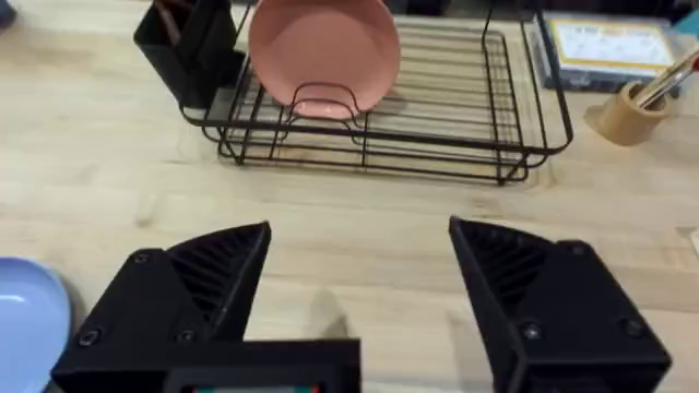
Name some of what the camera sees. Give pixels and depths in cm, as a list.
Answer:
- plate (26,317): 38.5 cm

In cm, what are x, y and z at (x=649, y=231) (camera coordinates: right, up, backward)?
(33.3, -4.6, -44.9)

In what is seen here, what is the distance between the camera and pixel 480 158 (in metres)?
0.496

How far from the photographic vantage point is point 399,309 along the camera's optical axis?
0.400 meters

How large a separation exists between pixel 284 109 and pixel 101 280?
28.7cm

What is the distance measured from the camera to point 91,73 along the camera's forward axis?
1.848ft

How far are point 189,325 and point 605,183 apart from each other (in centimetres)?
51.0

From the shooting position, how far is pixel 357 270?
41.9 cm

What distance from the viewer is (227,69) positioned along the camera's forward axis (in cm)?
51.8

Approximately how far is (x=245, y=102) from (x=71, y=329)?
0.322 metres

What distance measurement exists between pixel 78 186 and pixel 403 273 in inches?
15.25

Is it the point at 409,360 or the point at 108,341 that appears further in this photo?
the point at 409,360

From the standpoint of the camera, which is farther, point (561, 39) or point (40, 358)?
point (561, 39)

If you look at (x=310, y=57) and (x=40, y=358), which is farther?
(x=310, y=57)

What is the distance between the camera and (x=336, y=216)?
0.451 metres

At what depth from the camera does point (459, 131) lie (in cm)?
51.9

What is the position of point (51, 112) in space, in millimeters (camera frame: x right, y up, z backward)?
(-396, 102, -522)

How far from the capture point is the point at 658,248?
439mm
